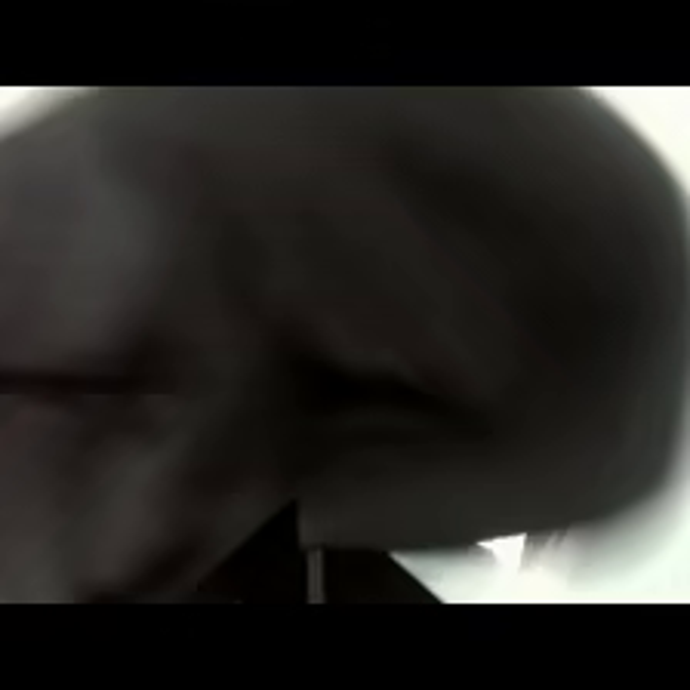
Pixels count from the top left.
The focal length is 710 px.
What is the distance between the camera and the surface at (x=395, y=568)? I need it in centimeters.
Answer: 14.6 centimeters.
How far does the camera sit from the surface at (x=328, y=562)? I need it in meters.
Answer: 0.151 meters.
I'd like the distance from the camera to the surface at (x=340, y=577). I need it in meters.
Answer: 0.143 meters.
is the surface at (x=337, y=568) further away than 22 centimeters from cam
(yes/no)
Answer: No.
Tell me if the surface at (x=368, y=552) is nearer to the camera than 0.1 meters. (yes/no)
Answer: No.
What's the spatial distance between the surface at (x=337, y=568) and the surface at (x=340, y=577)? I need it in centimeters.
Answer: 0.4 centimeters.
